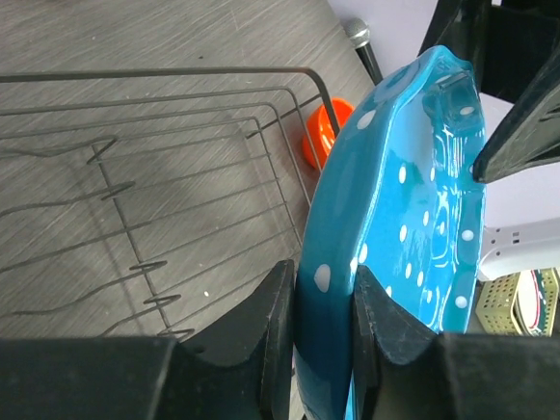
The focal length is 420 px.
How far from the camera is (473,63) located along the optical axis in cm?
22.0

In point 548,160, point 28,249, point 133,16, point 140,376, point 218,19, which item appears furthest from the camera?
point 218,19

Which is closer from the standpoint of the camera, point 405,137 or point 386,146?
point 386,146

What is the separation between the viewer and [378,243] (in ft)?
0.59

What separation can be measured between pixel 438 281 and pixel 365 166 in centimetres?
15.2

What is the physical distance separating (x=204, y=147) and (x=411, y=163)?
30.3cm

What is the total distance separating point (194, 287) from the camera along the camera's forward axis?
0.42 meters

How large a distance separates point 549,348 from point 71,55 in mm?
434

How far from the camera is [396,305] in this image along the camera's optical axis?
0.312 feet

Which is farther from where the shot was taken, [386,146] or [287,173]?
[287,173]

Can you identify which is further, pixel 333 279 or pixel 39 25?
pixel 39 25

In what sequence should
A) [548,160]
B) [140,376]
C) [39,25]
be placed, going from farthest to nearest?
[39,25] > [548,160] > [140,376]

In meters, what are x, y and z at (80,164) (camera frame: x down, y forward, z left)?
(-0.038, 0.370, 0.166)

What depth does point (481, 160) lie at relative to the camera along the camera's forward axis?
0.17m

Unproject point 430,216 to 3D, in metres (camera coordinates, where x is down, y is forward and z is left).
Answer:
(0.003, 0.224, -0.084)

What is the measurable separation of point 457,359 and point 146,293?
0.38 meters

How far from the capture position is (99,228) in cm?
36.9

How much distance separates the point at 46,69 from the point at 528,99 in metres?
0.37

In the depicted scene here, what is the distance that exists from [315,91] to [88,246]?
398 millimetres

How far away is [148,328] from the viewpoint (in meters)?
0.38

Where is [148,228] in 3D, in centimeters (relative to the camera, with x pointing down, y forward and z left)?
(1.7, 39.9, 11.9)

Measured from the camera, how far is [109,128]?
0.40 meters

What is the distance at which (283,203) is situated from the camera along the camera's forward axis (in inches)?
20.45
